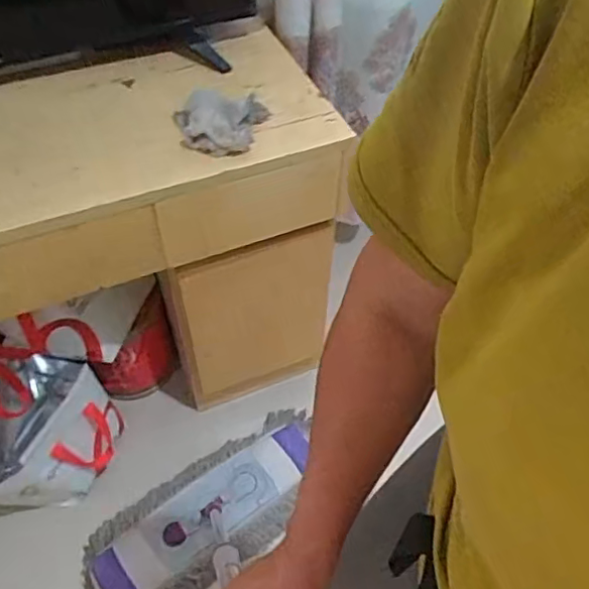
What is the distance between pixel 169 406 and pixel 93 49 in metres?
0.817

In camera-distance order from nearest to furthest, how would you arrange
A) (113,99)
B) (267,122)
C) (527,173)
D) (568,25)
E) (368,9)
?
1. (568,25)
2. (527,173)
3. (267,122)
4. (113,99)
5. (368,9)

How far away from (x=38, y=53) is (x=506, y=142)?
102.5 centimetres

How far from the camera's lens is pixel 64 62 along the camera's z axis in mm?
1036

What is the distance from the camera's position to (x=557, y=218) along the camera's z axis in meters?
0.193

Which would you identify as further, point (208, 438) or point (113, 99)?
point (208, 438)

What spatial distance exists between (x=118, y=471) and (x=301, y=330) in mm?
552

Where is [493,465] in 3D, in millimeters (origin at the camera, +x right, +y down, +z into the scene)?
(78, 67, 229)

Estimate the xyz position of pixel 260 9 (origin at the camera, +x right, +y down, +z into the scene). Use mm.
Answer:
(-61, -511, 1036)

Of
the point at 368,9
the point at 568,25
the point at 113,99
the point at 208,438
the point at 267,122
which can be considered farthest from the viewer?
the point at 208,438

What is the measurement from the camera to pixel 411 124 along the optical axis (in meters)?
0.276

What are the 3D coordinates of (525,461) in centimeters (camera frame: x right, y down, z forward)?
(8.4, 6.1, 21.4)

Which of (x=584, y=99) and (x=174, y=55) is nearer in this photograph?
(x=584, y=99)

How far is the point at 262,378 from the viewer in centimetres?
137.9

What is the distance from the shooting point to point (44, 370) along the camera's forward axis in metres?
1.350

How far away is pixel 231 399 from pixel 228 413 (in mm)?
43

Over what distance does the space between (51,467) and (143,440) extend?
0.268m

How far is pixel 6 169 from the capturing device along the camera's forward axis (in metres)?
0.903

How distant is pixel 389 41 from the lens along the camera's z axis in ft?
3.960

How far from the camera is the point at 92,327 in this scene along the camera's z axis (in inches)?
46.10

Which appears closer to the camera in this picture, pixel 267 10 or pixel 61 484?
pixel 267 10

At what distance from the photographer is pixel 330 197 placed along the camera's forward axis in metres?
0.991

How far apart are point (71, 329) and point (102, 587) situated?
20.47 inches
